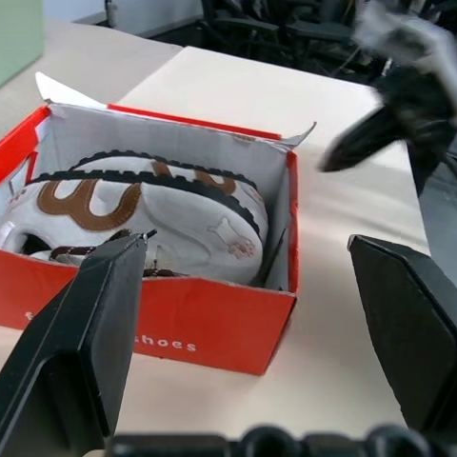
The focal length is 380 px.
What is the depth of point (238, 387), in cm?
22.5
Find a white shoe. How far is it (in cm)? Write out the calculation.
Location: (210, 238)
Edge pixels: (11, 199), (266, 229)
Apparent span = sqrt((266 - 11)^2 + (229 - 199)^2) = 257 px
Actual span: about 15.8 cm
Depth = focal length * actual span / apparent span = 380 * 15.8 / 257 = 23.4 cm
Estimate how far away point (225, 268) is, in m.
0.220
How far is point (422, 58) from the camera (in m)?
0.214
